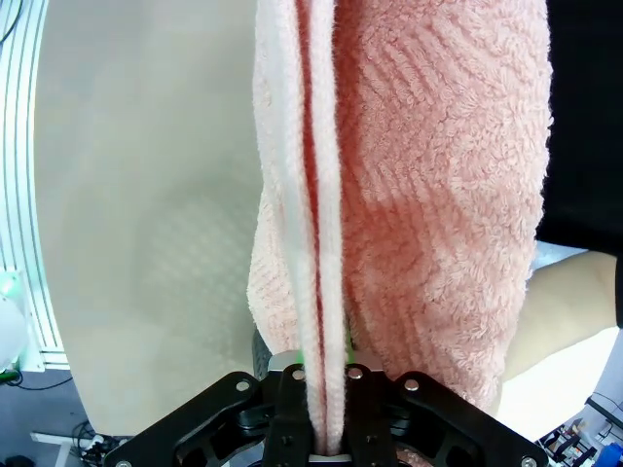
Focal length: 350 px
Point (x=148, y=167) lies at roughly 0.46m from the camera.
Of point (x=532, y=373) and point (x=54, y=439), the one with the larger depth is point (x=54, y=439).
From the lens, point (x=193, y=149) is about 0.48m away.
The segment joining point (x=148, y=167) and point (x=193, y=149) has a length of 0.07m.
